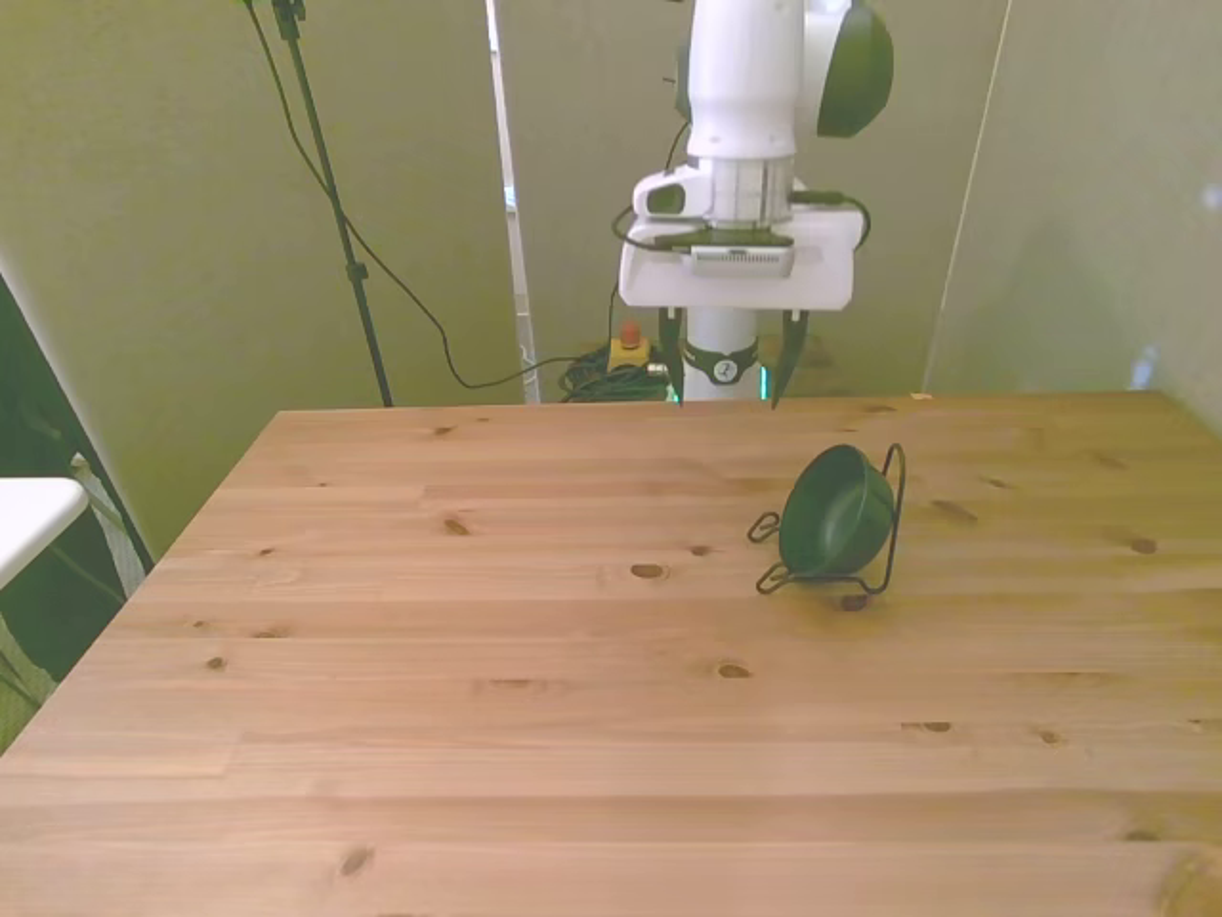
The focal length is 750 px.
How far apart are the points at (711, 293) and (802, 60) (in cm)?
18.6
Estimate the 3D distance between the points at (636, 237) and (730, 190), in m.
0.087
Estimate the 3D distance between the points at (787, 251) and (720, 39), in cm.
16.9
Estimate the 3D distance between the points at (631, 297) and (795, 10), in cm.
24.4
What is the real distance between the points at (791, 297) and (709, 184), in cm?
12.1
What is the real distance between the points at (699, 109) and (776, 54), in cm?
6.6
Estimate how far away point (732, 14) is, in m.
0.527
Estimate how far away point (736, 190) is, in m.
0.580
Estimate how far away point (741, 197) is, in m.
0.582
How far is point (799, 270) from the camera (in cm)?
62.9
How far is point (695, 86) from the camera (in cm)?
56.7
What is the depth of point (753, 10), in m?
0.523
